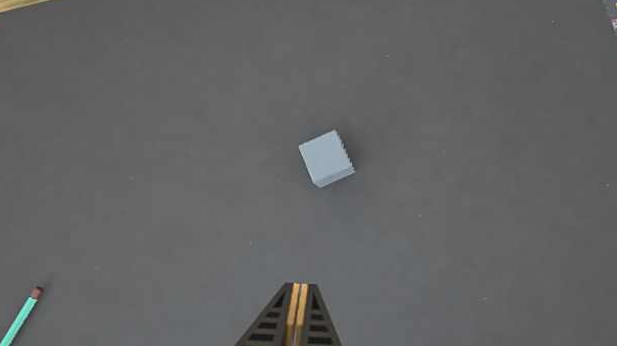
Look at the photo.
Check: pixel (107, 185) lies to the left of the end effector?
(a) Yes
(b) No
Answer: a
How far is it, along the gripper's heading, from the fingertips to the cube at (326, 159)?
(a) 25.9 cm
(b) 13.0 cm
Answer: a
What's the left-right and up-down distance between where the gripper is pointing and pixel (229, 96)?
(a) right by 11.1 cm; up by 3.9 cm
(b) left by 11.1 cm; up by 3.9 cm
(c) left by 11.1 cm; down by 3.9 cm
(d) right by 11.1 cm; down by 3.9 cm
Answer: b
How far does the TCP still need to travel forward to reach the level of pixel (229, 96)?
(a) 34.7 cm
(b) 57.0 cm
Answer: a
